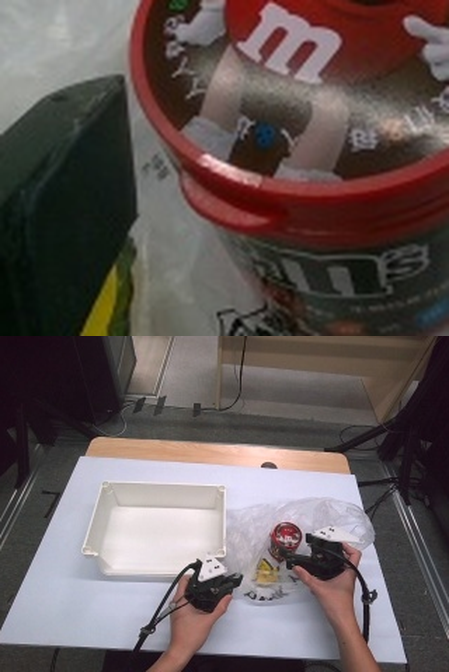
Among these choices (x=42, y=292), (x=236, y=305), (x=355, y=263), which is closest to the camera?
(x=42, y=292)

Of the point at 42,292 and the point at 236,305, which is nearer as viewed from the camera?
the point at 42,292

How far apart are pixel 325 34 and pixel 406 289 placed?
45 mm

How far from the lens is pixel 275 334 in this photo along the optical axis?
14.2cm

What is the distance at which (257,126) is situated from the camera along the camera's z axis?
0.089 m

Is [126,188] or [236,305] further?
[236,305]

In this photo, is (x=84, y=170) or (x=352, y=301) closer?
(x=84, y=170)

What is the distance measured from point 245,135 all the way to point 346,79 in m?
0.016

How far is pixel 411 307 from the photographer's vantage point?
115 mm

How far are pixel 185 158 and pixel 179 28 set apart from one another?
0.91 inches

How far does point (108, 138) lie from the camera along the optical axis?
0.091m

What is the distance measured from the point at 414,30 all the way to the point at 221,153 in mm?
33

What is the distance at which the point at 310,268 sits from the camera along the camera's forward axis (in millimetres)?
101

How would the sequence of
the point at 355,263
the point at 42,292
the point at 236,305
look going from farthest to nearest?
the point at 236,305 → the point at 355,263 → the point at 42,292

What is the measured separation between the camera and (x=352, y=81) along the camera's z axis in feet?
0.289

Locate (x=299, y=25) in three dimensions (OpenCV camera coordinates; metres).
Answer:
(0.011, -0.021, 0.094)

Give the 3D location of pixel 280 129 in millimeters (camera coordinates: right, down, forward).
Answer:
(8, -5, 88)

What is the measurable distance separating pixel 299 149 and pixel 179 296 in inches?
3.03

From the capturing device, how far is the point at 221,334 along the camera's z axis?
14.6 centimetres

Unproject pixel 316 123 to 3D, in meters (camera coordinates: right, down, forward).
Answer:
(0.013, -0.006, 0.087)

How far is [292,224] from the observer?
8.9 cm

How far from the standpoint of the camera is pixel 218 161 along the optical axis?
88 mm
